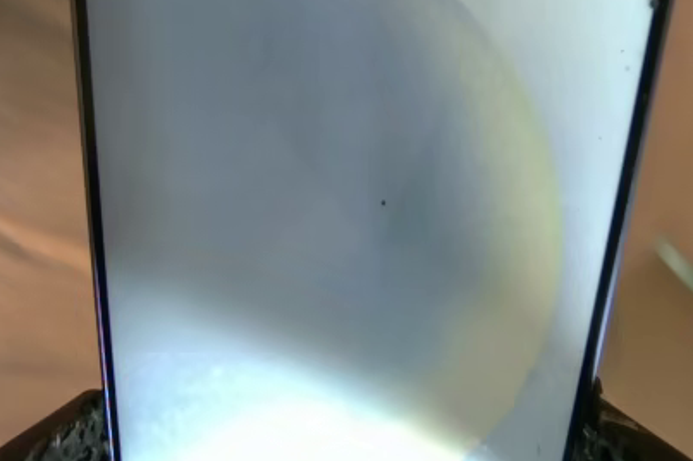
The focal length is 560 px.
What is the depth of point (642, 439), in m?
0.074
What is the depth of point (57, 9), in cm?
14.5
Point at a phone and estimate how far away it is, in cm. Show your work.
Location: (367, 74)
Endpoints: (90, 221), (623, 221)
Size in the image = 623 − 90 = 533 px
Physical size ≈ 7.6 cm
Distance from the camera = focal length × physical size / size in the image = 560 × 7.6 / 533 = 8.0 cm
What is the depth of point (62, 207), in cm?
19.1
